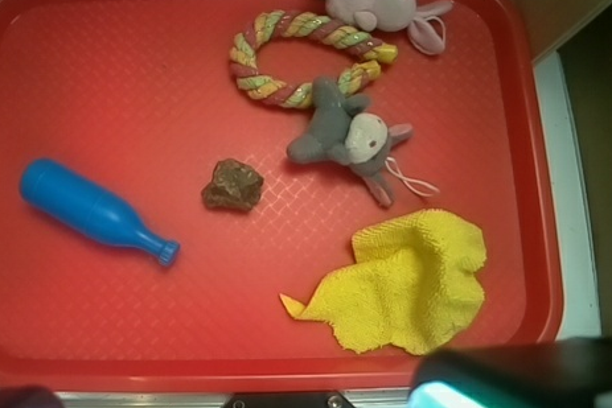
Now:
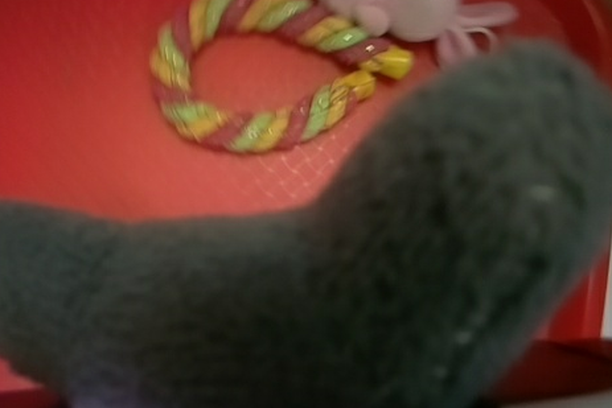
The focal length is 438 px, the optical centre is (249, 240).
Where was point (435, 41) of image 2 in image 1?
[407, 28]
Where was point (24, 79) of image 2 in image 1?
[137, 75]
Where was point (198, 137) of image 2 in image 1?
[266, 96]
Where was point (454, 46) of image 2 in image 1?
[419, 30]
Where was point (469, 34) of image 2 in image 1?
[427, 21]
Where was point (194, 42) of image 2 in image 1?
[258, 42]
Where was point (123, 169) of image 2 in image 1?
[212, 127]
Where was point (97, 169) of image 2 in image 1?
[193, 129]
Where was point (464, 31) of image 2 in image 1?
[424, 19]
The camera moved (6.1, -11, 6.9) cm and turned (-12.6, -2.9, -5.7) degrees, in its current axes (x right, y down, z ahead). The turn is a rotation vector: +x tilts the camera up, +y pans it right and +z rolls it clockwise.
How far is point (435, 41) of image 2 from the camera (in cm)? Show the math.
Match in image 1: (407, 28)
Lens distortion: small
Corrected for the turn = (407, 28) rotated by (12.6, 2.9, 5.7) degrees = (487, -92)
Disparity in y = -92 - 41 = -133 px
Pixels from centre = -92 - 240 = -332 px
Depth = (focal length * move down - pixels from centre * move ahead) / disparity = (438 * (-11) - (-332) * 6.9) / (-133) = (-4818 - (-2290.8)) / (-133) = -2527.2 / (-133) = 19.0 cm
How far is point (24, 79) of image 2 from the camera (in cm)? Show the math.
Match in image 1: (137, 75)
Lens distortion: too large to triangulate
Depth: about 20.8 cm
